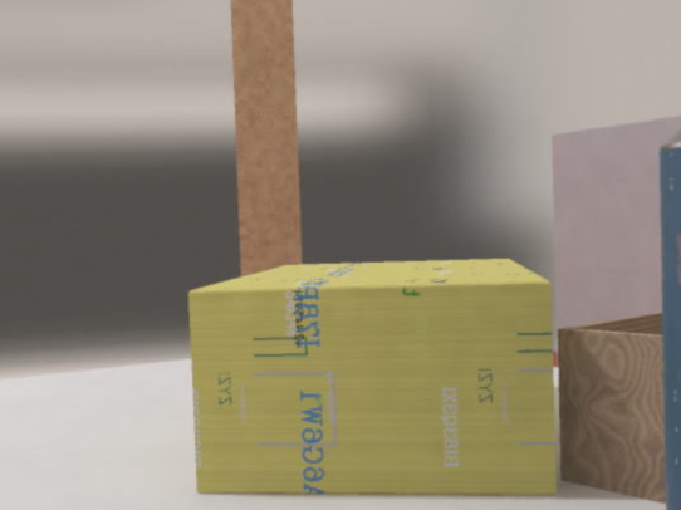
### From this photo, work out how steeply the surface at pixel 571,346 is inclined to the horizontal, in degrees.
90

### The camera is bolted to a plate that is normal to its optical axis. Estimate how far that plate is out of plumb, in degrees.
2

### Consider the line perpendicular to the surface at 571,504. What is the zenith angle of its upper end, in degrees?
0

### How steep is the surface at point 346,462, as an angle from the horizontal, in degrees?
90

